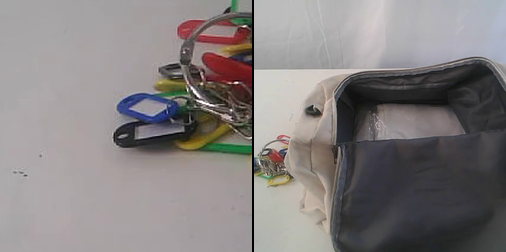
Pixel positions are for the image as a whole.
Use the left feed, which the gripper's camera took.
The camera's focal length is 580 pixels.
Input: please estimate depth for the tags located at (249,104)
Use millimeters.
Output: Depth: 320 mm.
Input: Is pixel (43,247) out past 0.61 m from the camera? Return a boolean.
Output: false
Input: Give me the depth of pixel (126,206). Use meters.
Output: Around 0.292 m.
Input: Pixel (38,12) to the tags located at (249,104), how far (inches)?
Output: Around 7.9 in.
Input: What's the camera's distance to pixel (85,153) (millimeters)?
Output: It's 324 mm away.
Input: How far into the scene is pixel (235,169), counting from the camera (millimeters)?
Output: Maybe 306 mm.
